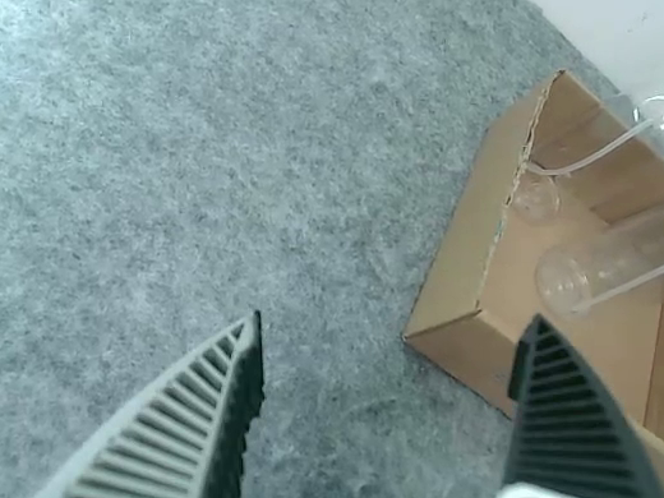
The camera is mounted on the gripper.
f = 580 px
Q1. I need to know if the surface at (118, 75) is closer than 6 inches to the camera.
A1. No.

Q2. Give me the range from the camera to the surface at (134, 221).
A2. Approx. 9.0 inches.

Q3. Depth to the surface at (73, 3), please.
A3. Approx. 9.7 inches.

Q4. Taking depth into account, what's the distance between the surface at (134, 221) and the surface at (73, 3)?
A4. Approx. 3.9 inches.

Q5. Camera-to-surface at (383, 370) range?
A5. Approx. 10.4 inches.

